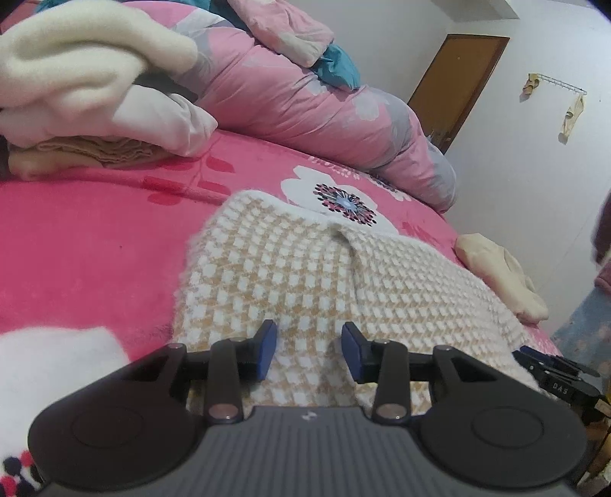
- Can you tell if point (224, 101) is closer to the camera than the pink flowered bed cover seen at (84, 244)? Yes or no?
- no
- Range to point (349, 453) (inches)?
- The depth is 1.9 in.
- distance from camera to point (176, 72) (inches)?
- 11.4 in or so.
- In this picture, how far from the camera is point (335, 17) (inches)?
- 72.3 in.
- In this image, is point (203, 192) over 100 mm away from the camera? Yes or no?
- yes
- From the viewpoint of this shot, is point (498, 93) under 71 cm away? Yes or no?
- no
